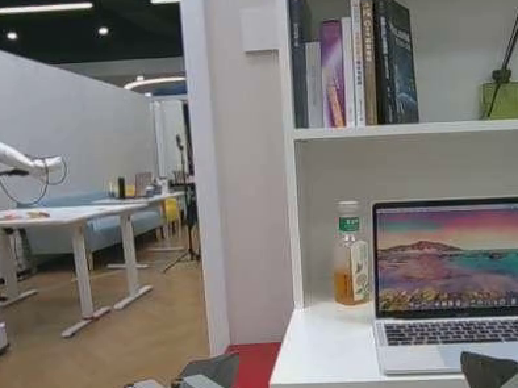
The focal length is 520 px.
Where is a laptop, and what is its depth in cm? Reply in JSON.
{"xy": [462, 265], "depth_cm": 86.5}
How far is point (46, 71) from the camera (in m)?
5.260
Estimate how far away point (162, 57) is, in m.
6.234
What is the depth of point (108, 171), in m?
6.534
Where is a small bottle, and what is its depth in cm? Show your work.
Position in the image: (351, 250)
Edge pixels: (351, 201), (351, 304)
Apparent span = 304 - 201 = 103 px
True span ≈ 19.9 cm
Depth = focal length * true span / apparent span = 520 * 19.9 / 103 = 100.5 cm
